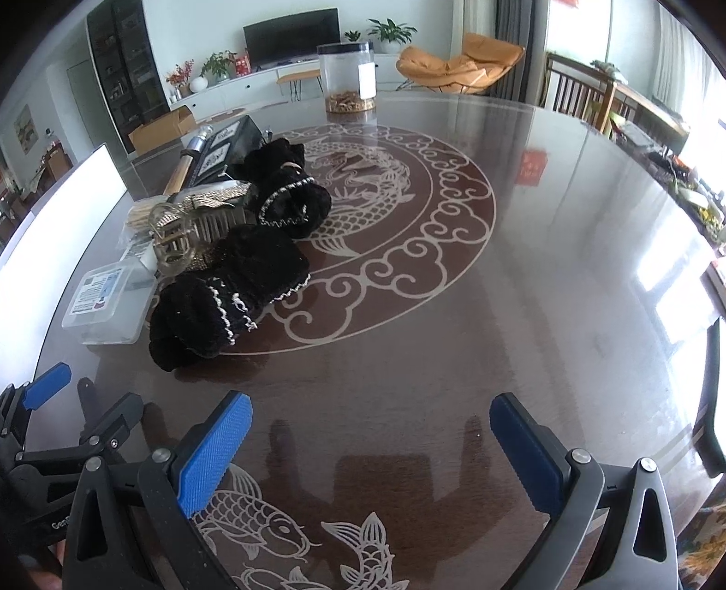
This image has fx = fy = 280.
[request] Could you check if point (351, 340) is closer to the camera than 40 centimetres? Return a boolean.
[reply] true
[request] Which is closest to the camera between point (211, 443) and point (378, 440)?
[reply] point (211, 443)
[request] Distance of point (535, 385) from the lens? Use centimeters.
[reply] 12.7 centimetres
[request] From point (535, 385), how far is point (529, 366)? Use centimeters.
[reply] 1.1 centimetres
[request] Depth to point (568, 157), please. Use centimeters.
[reply] 29.9 centimetres
[request] depth check: point (299, 93) beyond point (529, 366)? Return a boolean.
[reply] true
[request] How distant is point (568, 157) from point (351, 340)? Use centimeters.
[reply] 41.1 centimetres
